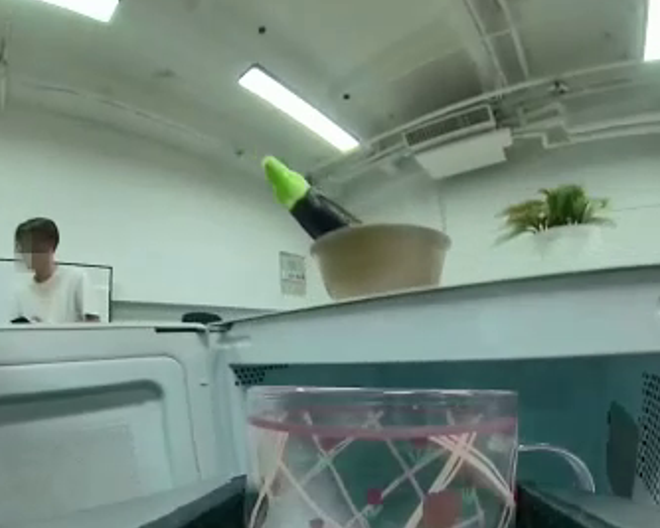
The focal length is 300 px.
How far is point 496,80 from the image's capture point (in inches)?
95.79

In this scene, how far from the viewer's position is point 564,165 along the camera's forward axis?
8.506ft

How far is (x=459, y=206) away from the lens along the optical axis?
10.870 ft

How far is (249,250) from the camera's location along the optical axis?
11.766ft

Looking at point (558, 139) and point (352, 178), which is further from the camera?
point (352, 178)

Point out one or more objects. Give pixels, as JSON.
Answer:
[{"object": "open door", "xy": [28, 414]}]

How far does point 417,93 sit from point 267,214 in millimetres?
2196

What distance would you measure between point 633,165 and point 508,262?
1.67m

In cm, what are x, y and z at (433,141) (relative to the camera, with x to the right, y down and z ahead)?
(97.4, -124.8, 285.8)

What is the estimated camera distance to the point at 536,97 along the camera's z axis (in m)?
2.40

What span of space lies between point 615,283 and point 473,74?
11.103 ft

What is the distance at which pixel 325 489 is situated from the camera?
5.7cm

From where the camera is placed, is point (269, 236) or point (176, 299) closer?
point (176, 299)

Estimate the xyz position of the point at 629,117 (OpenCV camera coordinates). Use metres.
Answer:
(2.432, -1.467, 1.793)

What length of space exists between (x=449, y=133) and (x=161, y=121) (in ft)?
8.59

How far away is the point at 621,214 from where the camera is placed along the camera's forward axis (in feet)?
6.96

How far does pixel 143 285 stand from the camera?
8.693 feet
